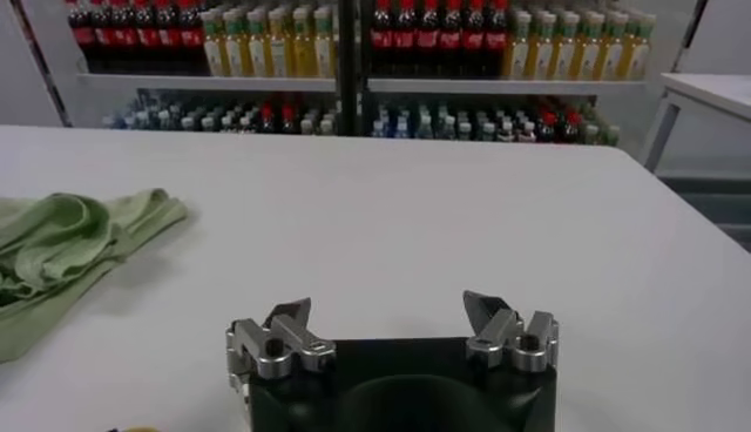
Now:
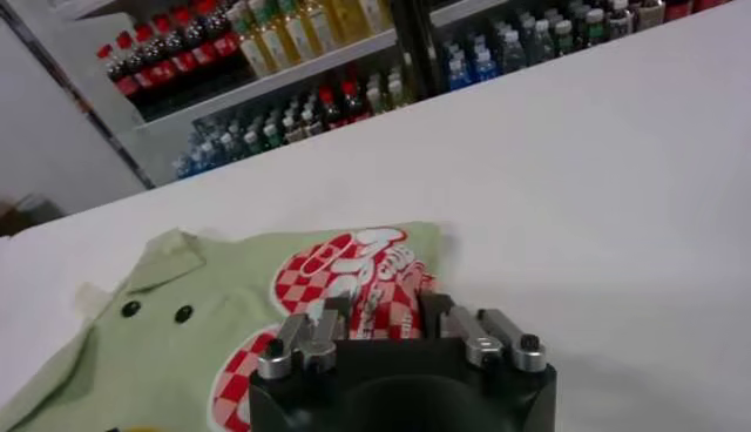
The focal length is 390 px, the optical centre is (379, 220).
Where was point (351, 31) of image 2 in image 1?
[303, 68]
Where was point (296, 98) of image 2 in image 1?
[241, 104]
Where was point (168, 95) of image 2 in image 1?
[122, 58]
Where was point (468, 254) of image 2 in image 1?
[267, 223]
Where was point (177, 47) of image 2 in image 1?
[146, 22]
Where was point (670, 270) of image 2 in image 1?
[353, 252]
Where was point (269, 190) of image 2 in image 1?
[169, 157]
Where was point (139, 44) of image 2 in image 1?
[109, 4]
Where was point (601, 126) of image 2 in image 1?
[384, 182]
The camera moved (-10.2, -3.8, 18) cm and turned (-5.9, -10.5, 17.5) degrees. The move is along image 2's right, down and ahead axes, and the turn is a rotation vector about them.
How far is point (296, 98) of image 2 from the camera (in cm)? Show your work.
Match in image 1: (241, 104)
Lens distortion: small
With the camera's turn undone = (241, 104) rotated by (5.9, 10.5, -17.5) degrees = (280, 103)
Parallax in x = 280 − 296 = -16 px
Pixels from centre = 280 − 379 = -99 px
Depth = (focal length × move right − pixels from centre × move ahead) / parallax = (390 × (-10.2) − (-99) × 18) / (-16) = (-3978 − (-1782)) / (-16) = -2196 / (-16) = 137.2 cm
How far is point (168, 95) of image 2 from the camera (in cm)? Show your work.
Match in image 1: (122, 58)
Lens distortion: small
With the camera's turn undone = (122, 58) rotated by (5.9, 10.5, -17.5) degrees = (168, 100)
Parallax in y = 100 − 95 = 5 px, too small to triangulate
Depth by eye ≈ 119.7 cm
